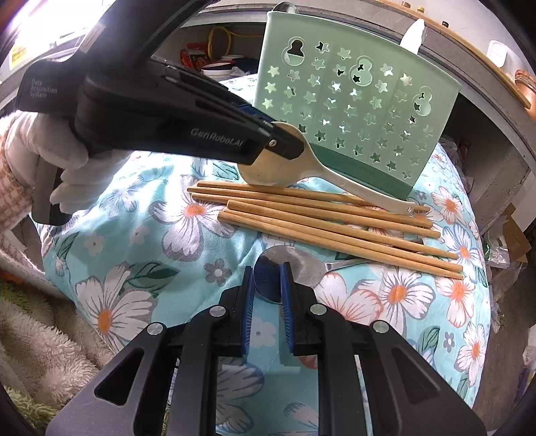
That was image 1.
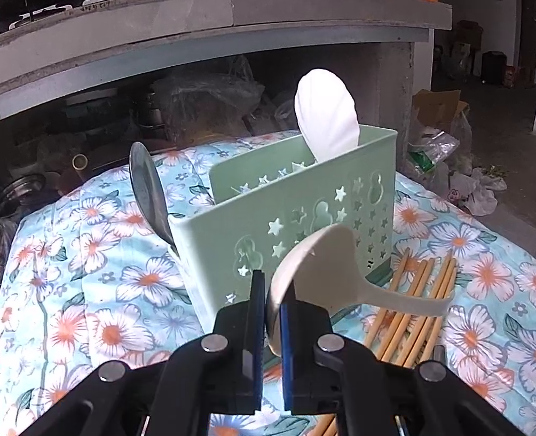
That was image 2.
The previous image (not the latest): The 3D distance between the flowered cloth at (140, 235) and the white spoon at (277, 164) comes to 4.3 in.
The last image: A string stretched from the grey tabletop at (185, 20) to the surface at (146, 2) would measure 2.5 in.
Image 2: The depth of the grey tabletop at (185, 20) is 15.0 in.
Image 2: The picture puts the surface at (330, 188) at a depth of 8.2 in.
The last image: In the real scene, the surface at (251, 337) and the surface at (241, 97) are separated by 23.4 in, point to point.
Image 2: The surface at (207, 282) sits 6.9 in from the camera.
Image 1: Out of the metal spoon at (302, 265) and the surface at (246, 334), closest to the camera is the surface at (246, 334).
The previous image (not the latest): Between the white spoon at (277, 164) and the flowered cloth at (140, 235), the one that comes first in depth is the flowered cloth.
